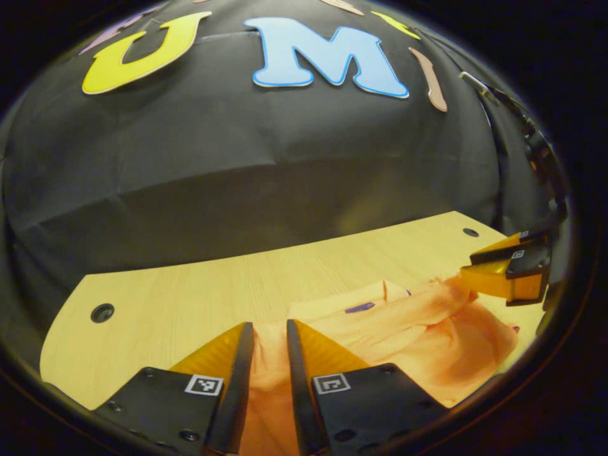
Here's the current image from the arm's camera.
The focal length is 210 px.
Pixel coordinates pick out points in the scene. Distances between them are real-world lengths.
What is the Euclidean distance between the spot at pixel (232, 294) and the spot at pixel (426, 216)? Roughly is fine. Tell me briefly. Close to 22 inches.
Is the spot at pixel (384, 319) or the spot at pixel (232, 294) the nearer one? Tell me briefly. Should be the spot at pixel (384, 319).
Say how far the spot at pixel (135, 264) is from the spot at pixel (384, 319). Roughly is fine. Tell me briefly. ~19 inches
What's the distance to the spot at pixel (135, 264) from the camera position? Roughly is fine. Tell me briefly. Maybe 13 inches.
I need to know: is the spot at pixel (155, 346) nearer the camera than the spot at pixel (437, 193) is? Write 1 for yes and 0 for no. 1
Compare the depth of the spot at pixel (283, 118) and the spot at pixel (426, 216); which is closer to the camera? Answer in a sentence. Pretty sure it's the spot at pixel (283, 118).
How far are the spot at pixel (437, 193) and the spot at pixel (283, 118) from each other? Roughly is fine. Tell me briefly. Roughly 20 inches.
